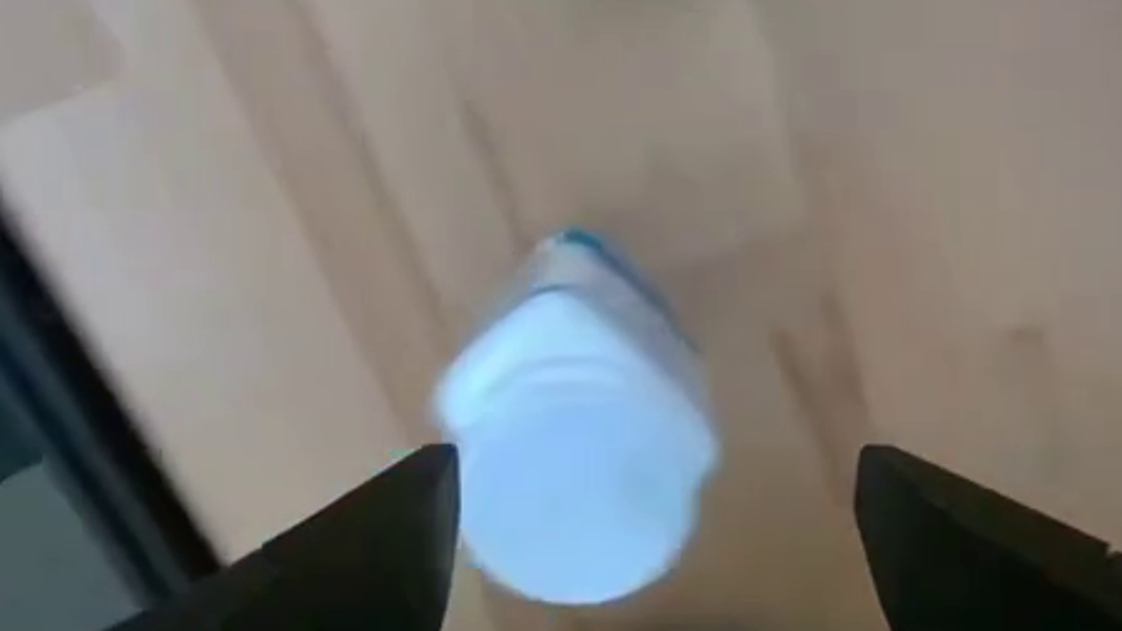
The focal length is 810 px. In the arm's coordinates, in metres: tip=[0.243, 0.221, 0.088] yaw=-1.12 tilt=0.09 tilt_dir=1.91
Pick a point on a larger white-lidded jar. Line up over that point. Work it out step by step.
Larger white-lidded jar: at (569, 392)
Going straight down, the gripper lands at: (683, 449)
Error right in the image ≈ -0.016 m
Error up in the image ≈ 0.008 m
Image right, in the arm's axes = (cos(yaw), sin(yaw)) = (cos(-1.12), sin(-1.12)) = (0.436, -0.900)
Image up, in the arm's axes = (-sin(yaw), cos(yaw)) = (0.900, 0.436)
Move = error right × image right + error up × image up = -0.016 × (0.436, -0.900) + 0.008 × (0.900, 0.436) = (0.000, 0.018) m
New position = tip + move = (0.243, 0.221) + (0.000, 0.018) = (0.243, 0.239) m
Distance to move = √(0.000² + 0.018²) = 0.018 m
Lined up before the move (within 0.02 m)? 0.018 < 0.02, so yes
